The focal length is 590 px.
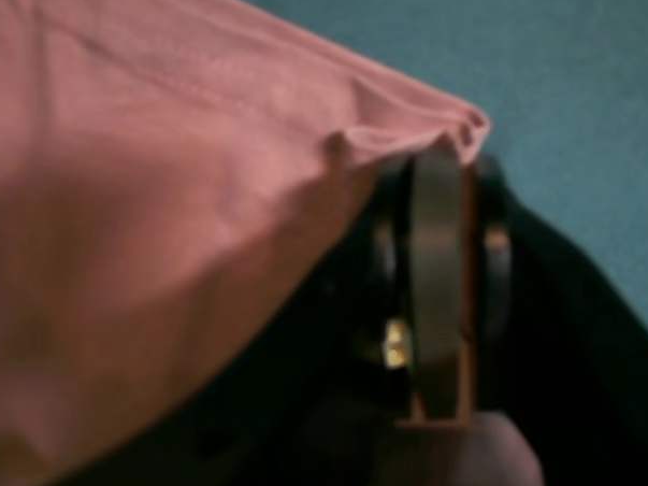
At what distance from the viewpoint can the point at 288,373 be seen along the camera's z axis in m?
0.071

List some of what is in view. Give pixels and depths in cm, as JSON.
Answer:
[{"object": "T-shirt", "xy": [70, 166], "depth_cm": 14.4}]

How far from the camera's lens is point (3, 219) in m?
0.153

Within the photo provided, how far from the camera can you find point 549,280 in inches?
3.02

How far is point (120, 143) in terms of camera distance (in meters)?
0.140

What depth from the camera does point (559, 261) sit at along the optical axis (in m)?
0.079

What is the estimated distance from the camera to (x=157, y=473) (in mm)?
59

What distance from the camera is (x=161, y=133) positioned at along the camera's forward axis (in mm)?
137

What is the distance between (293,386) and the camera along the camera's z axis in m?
0.069
